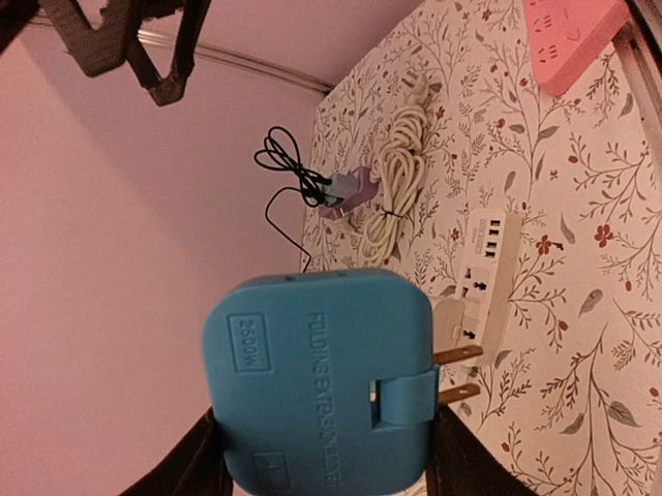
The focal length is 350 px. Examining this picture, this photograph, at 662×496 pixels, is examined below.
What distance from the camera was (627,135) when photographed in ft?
0.716

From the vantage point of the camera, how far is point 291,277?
0.283ft

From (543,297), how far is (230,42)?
2.769 ft

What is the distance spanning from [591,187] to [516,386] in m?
0.198

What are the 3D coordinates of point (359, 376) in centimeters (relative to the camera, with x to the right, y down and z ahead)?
(0.8, 3.1, 7.9)

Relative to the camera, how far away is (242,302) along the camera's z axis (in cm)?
7.8

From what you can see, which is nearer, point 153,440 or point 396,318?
point 396,318

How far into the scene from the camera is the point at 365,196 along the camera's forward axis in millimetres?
582

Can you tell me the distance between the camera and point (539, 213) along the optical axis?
0.300 metres

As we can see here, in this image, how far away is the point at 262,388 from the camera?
0.078 metres

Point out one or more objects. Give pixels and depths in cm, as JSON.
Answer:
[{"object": "white rectangular power strip", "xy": [486, 271], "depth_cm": 31.6}, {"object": "blue square plastic plug adapter", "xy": [316, 388], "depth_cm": 7.8}]

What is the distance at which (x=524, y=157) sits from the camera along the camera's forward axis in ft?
1.057

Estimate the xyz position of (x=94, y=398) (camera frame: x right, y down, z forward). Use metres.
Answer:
(-0.463, 0.310, 0.551)

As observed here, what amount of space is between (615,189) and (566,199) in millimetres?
52

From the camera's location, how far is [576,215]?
26.3 centimetres

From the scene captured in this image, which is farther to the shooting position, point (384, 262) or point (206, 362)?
point (384, 262)

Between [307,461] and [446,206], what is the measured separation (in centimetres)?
39.1
